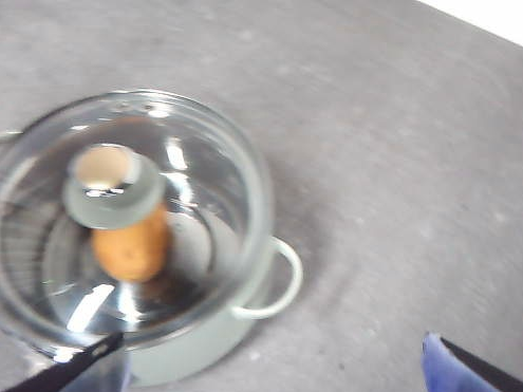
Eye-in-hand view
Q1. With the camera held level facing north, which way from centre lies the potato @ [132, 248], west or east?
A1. West.

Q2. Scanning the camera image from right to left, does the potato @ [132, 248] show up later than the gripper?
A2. Yes.

